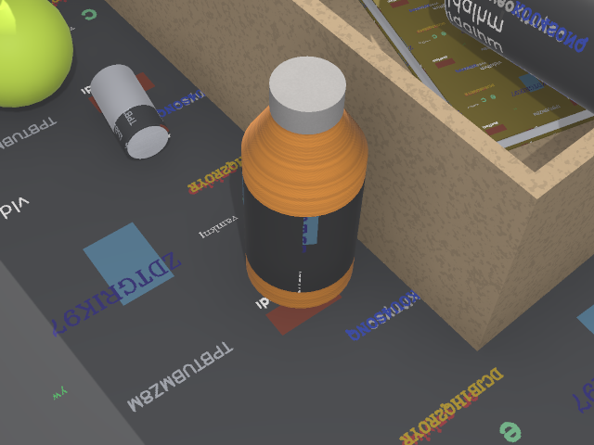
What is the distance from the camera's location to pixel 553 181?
0.340 meters

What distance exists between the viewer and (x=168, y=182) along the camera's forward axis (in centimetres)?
48.8

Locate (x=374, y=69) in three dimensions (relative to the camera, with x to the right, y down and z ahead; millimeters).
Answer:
(32, -62, 374)

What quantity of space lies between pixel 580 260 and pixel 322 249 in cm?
13.9

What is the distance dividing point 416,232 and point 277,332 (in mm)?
82

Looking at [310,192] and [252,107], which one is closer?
[310,192]

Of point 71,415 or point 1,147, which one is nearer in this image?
point 71,415

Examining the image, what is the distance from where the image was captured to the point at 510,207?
0.351m

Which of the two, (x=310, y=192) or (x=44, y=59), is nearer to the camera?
(x=310, y=192)

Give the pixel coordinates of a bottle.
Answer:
(303, 186)

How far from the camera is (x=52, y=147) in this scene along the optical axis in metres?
0.500

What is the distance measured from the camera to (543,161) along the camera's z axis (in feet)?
1.633

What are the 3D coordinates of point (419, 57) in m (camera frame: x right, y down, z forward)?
(0.070, -0.094, 0.523)

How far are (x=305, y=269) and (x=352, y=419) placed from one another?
0.071 metres

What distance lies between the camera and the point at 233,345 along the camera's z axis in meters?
0.432

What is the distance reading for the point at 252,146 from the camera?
37.7 centimetres

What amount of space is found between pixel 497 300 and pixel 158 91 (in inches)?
9.38

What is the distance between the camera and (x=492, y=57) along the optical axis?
52.5 centimetres
